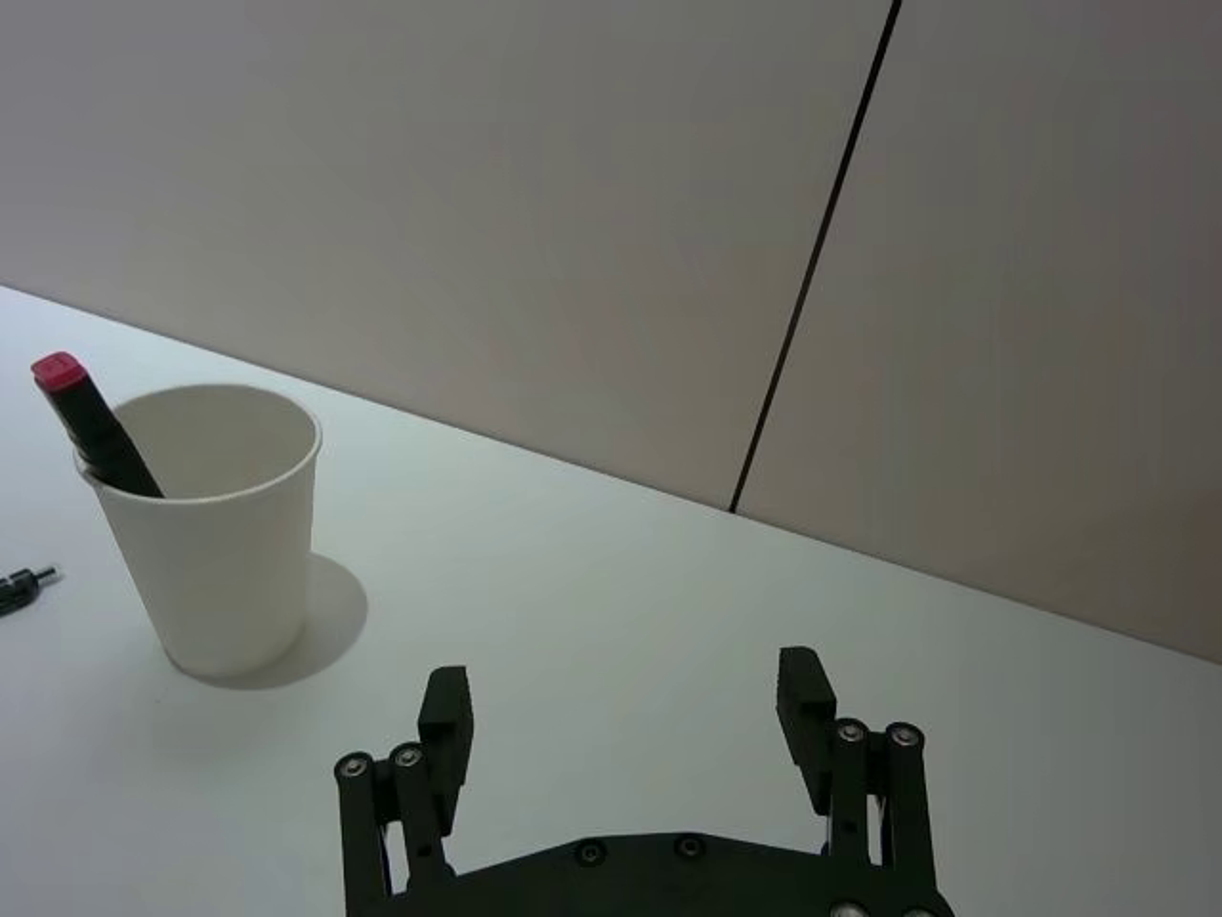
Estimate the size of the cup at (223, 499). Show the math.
Physical size ≈ 12.8 cm
Edge pixels: (172, 391), (291, 643)
Size in pixels = √((291 - 172)² + (643 - 391)²) = 279 px
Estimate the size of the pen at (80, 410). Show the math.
Physical size ≈ 5.8 cm
Edge pixels: (47, 356), (133, 494)
Size in pixels = √((133 - 47)² + (494 - 356)²) = 163 px
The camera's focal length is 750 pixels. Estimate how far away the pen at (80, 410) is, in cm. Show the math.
Distance from the camera = focal length × physical size / size in pixels = 750 × 5.8 / 163 = 26.7 cm
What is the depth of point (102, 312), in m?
0.578
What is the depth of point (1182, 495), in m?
0.412
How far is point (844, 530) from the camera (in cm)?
49.3
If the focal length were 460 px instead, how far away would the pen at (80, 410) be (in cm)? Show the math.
Distance from the camera = focal length × physical size / size in pixels = 460 × 5.8 / 163 = 16.4 cm
